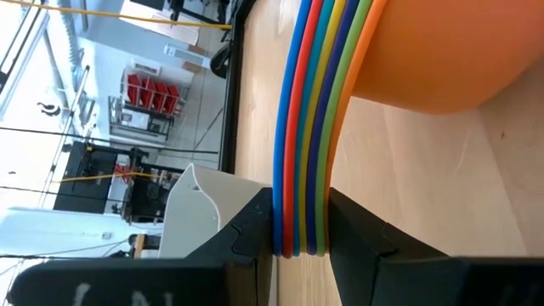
**Is it point column 425, row 73 or point column 495, row 172 that's closer to the camera?**
Point column 425, row 73

**how far between point column 495, row 172 and the stacked handles seen at column 303, row 229
Measure in cm. Round it. Write numbers in words.**
Eight centimetres

**depth of the stacked handles seen at column 303, row 229
Measure in cm. Round it. Write numbers in words.**
Nine centimetres

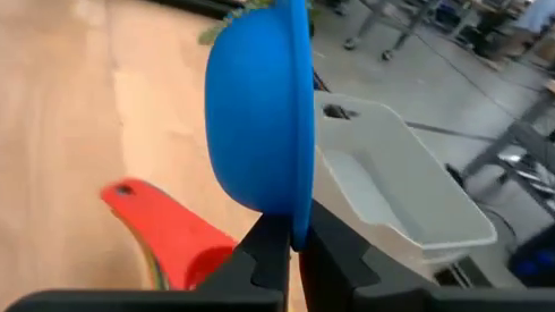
**Is it point column 212, row 18 or point column 5, row 283 that's closer to the camera?**
Point column 5, row 283

**how far between the blue cup seen at column 256, row 121 and point column 351, row 242
Measure in cm. Round it. Write numbers in words.**
Three centimetres

**depth of the blue cup seen at column 256, row 121
Measure in cm. Round it. Write numbers in words.**
Seven centimetres

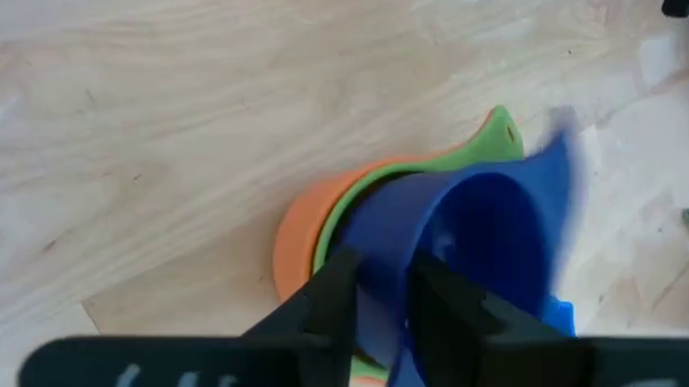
**how far between the navy cup seen at column 466, row 234 and point column 103, row 309
Measure in cm. Round it. Write numbers in words.**
Fourteen centimetres

**depth of point column 292, row 46
Measure in cm. Round it. Write numbers in words.**
Eighteen centimetres

